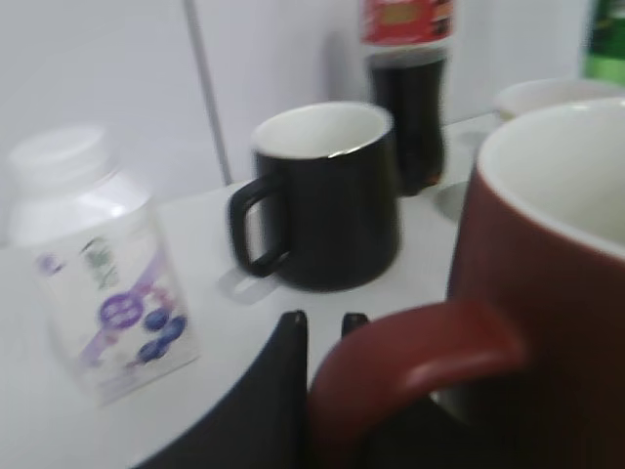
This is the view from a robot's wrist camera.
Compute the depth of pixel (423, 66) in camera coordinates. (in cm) 32.1
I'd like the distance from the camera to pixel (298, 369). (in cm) 8.8
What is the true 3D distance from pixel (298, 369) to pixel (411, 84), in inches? 10.9
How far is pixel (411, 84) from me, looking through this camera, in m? 0.328
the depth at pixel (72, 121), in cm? 35.9
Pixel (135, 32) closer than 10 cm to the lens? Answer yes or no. No
